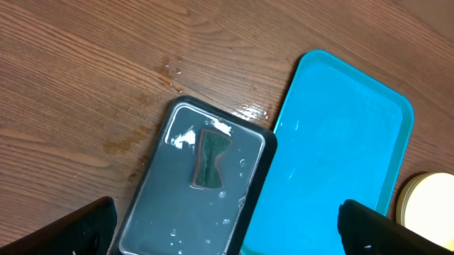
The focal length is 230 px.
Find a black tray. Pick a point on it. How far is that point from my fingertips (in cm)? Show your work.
Where the fingertips would meet: at (225, 209), depth ≈ 9.5 cm
Black tray: at (152, 177), depth ≈ 36.6 cm
Forward = object depth - fingertip depth = 36.6 - 9.5 = 27.1 cm
Right of the fingertips ≈ -11.8 cm
Down from the fingertips ≈ 4.5 cm
Straight-line distance = sqrt(forward^2 + right^2 + down^2) = sqrt(27.1^2 + (-11.8)^2 + 4.5^2) = 29.9 cm
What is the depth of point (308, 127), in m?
0.444
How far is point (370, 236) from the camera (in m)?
0.075
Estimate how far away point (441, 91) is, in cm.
54.6
